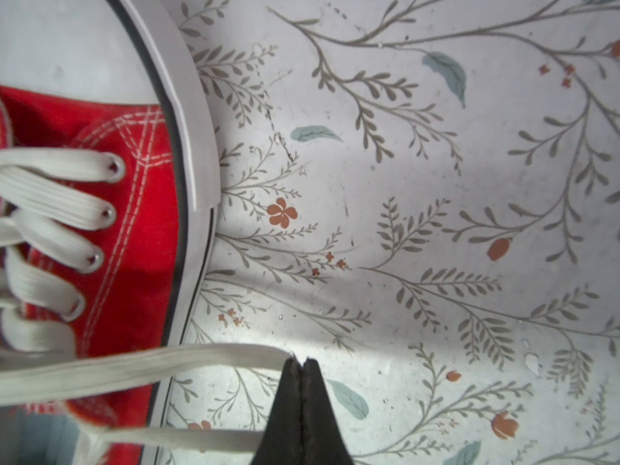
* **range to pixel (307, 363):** 90 millimeters
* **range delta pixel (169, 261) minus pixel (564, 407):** -22 millimeters
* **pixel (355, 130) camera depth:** 124 millimeters
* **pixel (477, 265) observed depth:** 125 millimeters
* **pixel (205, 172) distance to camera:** 107 millimeters
